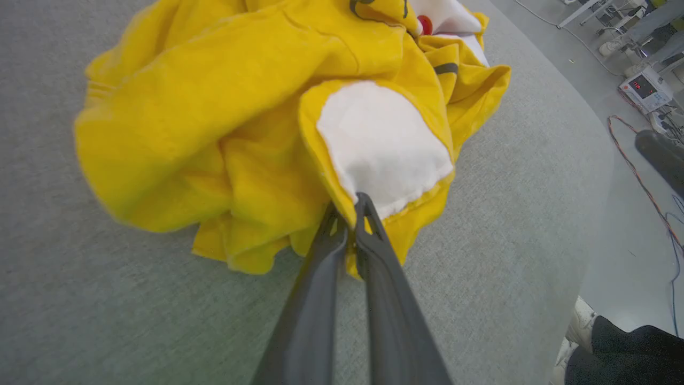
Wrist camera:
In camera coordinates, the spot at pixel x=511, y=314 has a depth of 17 cm.
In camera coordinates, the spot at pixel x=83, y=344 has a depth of 8 cm.
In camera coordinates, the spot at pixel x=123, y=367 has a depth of 8 cm.
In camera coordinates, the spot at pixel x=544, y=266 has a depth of 20 cm.
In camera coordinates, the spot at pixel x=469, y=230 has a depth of 18 cm.
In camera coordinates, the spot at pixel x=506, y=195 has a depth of 21 cm.
